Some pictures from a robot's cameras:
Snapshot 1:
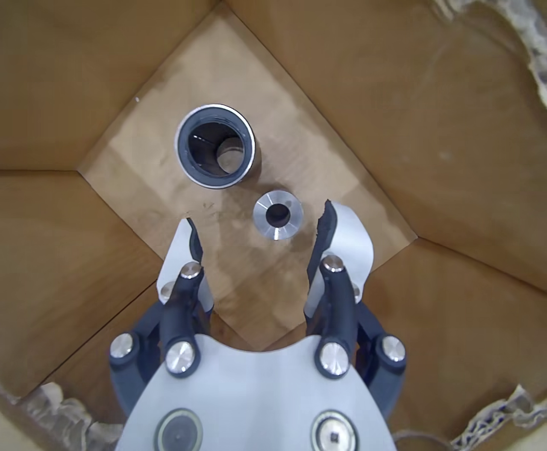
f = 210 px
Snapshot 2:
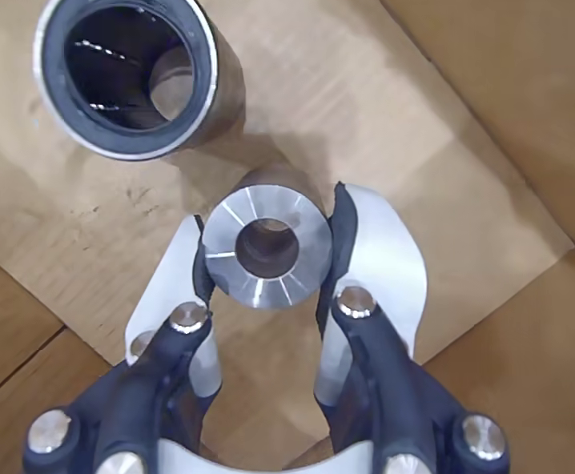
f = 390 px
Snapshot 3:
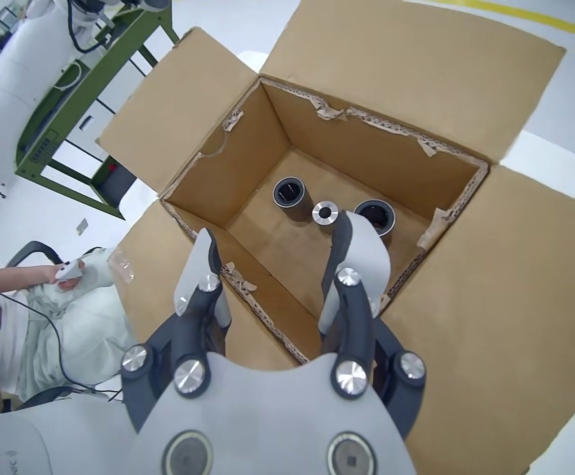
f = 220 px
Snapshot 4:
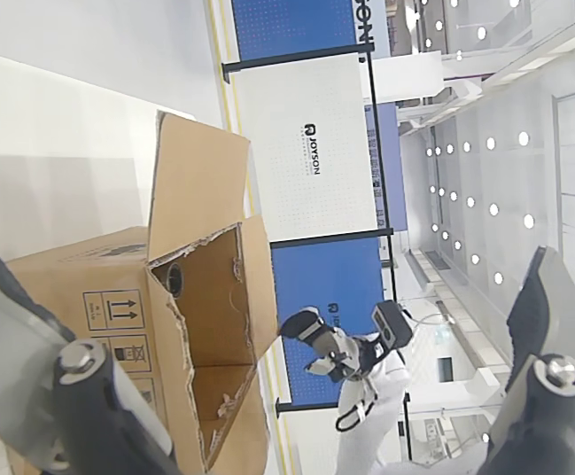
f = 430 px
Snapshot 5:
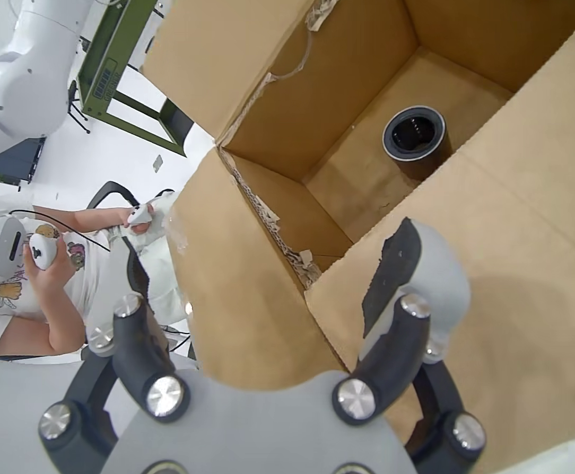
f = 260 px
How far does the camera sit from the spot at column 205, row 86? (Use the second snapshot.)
99mm
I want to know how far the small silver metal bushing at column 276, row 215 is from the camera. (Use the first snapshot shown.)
155mm
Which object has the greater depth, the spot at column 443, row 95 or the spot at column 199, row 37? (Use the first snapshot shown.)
The spot at column 199, row 37
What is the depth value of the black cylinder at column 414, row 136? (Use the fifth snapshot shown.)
234mm
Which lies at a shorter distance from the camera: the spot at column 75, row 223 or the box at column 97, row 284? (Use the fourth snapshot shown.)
The box at column 97, row 284
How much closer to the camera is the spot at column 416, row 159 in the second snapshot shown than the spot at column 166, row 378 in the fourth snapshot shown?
190mm
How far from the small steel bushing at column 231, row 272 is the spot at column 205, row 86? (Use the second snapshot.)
50mm
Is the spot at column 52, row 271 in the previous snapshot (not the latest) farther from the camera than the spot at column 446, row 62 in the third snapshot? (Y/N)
Y
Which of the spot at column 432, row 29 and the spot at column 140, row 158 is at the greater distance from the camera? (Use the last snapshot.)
The spot at column 140, row 158
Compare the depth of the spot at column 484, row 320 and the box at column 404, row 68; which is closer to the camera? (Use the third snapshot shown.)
The spot at column 484, row 320
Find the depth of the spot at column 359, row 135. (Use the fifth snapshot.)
324mm
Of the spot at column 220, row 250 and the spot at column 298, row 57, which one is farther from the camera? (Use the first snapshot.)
The spot at column 220, row 250
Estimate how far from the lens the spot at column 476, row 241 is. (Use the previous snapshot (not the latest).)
7027mm
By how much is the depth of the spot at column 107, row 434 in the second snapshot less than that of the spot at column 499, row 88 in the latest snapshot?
168mm
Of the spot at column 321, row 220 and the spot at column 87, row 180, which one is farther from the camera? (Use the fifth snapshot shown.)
The spot at column 87, row 180
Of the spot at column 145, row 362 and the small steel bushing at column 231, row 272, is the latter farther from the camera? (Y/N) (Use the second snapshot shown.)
Y
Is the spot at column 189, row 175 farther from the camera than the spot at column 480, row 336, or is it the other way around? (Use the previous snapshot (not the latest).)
The spot at column 480, row 336
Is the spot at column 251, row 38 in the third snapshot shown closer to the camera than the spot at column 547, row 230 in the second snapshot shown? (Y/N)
N
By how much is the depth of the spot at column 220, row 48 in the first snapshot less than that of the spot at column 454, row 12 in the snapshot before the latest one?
6061mm
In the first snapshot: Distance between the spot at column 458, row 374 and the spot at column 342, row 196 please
144mm
